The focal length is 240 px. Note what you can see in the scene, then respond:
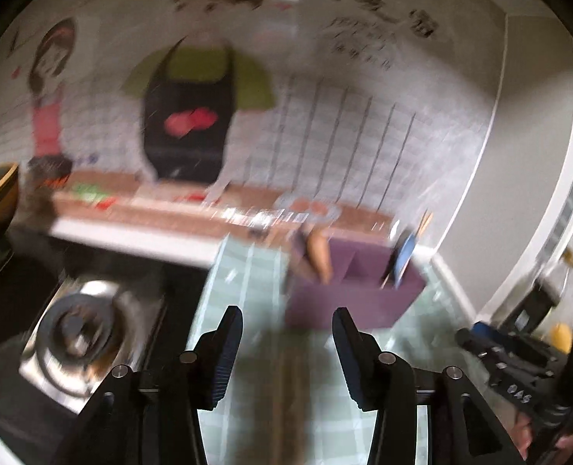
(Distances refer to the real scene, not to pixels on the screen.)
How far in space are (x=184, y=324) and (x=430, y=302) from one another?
1.421 ft

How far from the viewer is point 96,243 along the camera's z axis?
0.349 metres

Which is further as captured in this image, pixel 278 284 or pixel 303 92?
pixel 278 284

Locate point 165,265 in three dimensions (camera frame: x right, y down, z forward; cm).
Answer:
(-19.8, 5.1, 34.9)

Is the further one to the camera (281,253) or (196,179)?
(281,253)

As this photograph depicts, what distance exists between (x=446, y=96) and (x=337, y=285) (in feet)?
1.236

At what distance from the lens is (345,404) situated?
8.73 inches

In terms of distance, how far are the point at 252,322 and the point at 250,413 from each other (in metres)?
0.128

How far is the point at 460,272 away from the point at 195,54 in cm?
61.1

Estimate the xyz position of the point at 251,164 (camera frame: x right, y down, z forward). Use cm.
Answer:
(-5.6, -11.1, 37.4)

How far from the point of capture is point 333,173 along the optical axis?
0.383 metres

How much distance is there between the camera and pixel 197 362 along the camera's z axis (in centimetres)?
7.0

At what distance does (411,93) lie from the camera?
30.2 centimetres

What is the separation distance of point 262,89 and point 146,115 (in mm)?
199

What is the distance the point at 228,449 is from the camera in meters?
0.155

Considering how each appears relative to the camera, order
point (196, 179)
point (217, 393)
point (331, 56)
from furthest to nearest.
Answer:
point (196, 179) → point (331, 56) → point (217, 393)

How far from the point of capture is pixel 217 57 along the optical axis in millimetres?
276

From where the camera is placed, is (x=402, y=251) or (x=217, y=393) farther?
(x=402, y=251)

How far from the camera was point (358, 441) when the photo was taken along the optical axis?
0.178 m

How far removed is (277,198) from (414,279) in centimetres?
25.7

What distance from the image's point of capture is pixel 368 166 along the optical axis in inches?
14.84

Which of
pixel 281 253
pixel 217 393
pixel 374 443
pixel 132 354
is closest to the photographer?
pixel 374 443

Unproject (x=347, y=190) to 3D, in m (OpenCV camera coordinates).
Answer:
(0.106, -0.075, 0.400)
